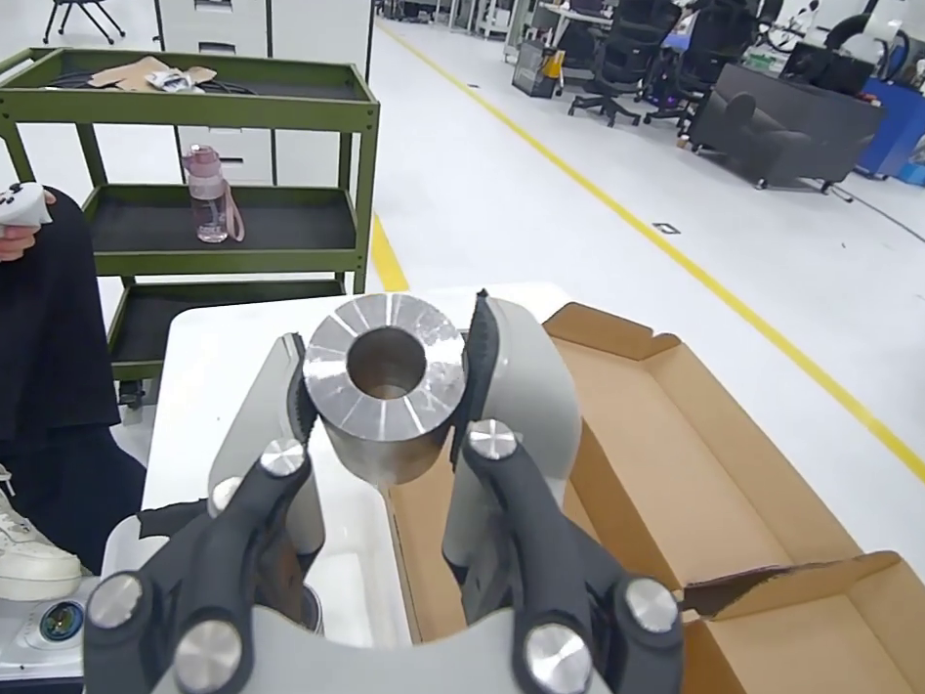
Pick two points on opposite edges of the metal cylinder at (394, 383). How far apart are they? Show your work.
Physical size ≈ 3.6 cm
Endpoints: (322, 417), (462, 352)
Size in pixels = √((462 − 322)² + (417 − 352)²) = 154 px
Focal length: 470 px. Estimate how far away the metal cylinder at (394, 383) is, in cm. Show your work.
Depth = focal length × physical size / size in pixels = 470 × 3.6 / 154 = 11.0 cm
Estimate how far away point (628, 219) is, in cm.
234.5
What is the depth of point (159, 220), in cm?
114.9
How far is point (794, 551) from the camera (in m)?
0.442
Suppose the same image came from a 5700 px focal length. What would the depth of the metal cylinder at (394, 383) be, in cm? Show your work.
Depth = focal length × physical size / size in pixels = 5700 × 3.6 / 154 = 133.2 cm
